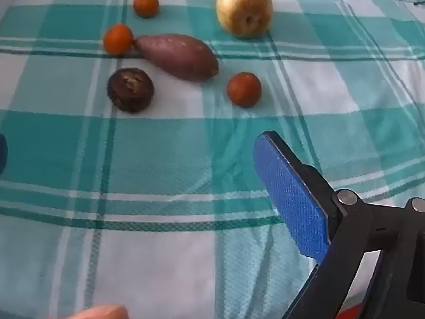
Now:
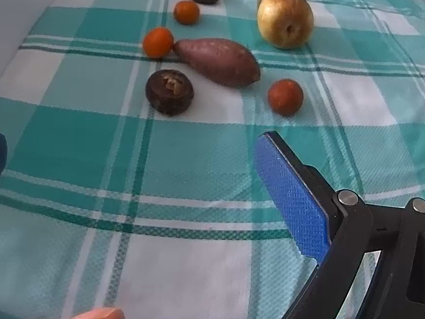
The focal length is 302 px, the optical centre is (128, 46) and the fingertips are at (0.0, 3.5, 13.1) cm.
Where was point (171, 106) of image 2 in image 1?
[133, 104]
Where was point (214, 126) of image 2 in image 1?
[175, 121]
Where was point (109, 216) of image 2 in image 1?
[82, 215]
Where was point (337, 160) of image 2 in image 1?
[297, 149]
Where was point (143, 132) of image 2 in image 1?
[107, 131]
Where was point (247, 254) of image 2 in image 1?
[211, 243]
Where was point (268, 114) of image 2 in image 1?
[228, 106]
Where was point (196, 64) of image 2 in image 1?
[156, 60]
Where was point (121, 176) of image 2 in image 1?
[89, 175]
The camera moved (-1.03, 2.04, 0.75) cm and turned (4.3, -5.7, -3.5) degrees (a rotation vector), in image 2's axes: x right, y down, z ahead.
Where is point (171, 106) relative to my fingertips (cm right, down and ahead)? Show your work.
Same point in image 1: (133, 104)
Lens distortion: small
With the camera's turn undone = (133, 104) rotated by (-4.3, 5.7, 3.5) degrees = (159, 129)
Parallax in y = 129 - 106 = 23 px
Pixels from centre = 129 - 46 = 83 px
Depth = (focal length * move down - pixels from centre * move ahead) / parallax = (302 * 2.04 - 83 * 0.75) / 23 = (616.08 - 62.25) / 23 = 553.83 / 23 = 24.1 cm
Right of the camera ≈ 3.6 cm
Down from the camera ≈ 4.9 cm
Offset = (right, down, depth) - fingertips = (3.6, 4.9, 24.1) - (0.0, 3.5, 13.1) = (3.6, 1.4, 11.0) cm
Is that point where the fingertips would close? no
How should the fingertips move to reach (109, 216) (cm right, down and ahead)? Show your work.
Same point in image 1: (82, 215)
Lens distortion: too large to triangulate
Depth ≈ 17.4 cm
Right of the camera ≈ -1.2 cm
Down from the camera ≈ 11.1 cm
Offset = (right, down, depth) - fingertips = (-1.2, 11.1, 17.4) - (0.0, 3.5, 13.1) = (-1.2, 7.6, 4.3) cm
Is that point where the fingertips would close? no
